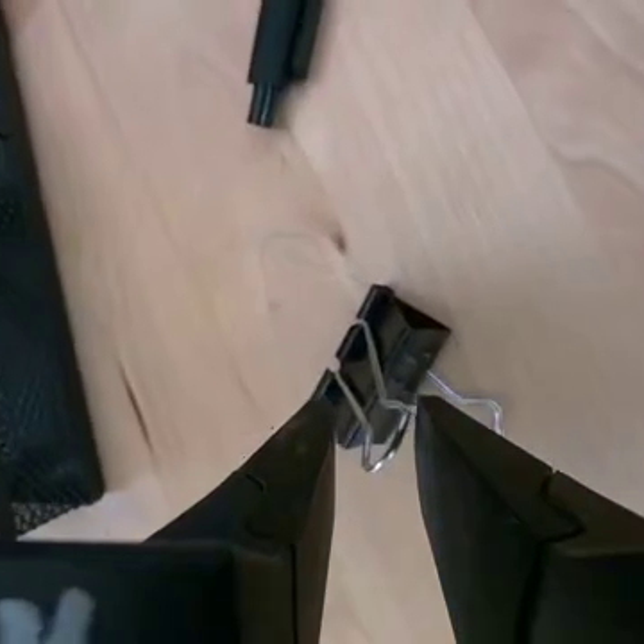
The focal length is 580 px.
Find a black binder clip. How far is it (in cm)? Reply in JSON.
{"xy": [396, 338], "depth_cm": 12.7}
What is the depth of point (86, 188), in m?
0.18
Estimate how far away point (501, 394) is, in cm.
12.5
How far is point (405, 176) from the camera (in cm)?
12.9
